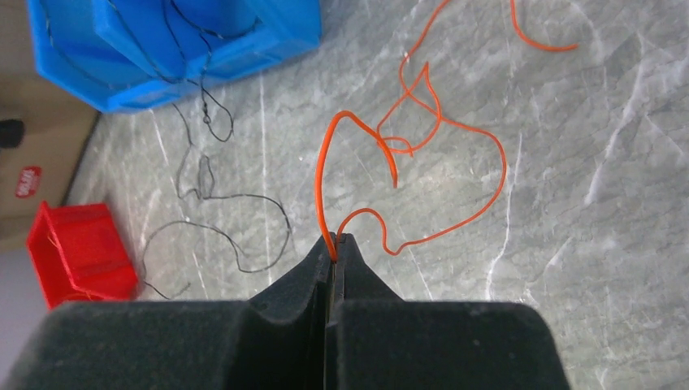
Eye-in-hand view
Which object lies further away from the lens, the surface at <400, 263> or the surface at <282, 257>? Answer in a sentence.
Out of the surface at <400, 263> and the surface at <282, 257>, the one further from the camera is the surface at <282, 257>.

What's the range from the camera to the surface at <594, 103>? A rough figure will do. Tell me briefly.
The surface at <594, 103> appears at a camera distance of 20cm.

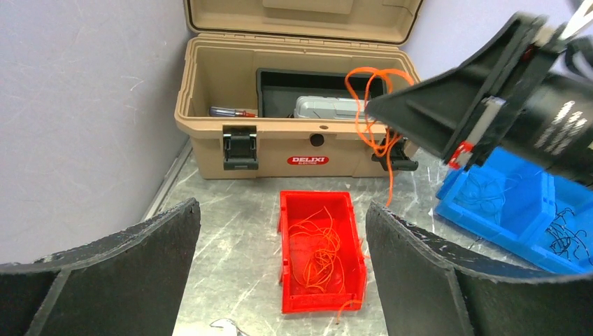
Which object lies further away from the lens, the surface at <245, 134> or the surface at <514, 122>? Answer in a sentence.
Out of the surface at <245, 134> and the surface at <514, 122>, the one further from the camera is the surface at <245, 134>.

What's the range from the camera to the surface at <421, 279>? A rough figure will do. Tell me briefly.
The surface at <421, 279> appears at a camera distance of 8cm.

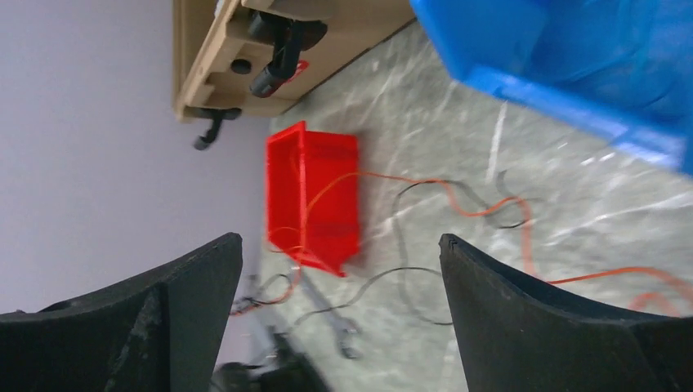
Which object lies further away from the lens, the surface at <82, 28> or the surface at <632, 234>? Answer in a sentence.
Out of the surface at <82, 28> and the surface at <632, 234>, the one further from the camera is the surface at <82, 28>.

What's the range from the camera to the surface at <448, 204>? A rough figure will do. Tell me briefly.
The surface at <448, 204> appears at a camera distance of 32cm.

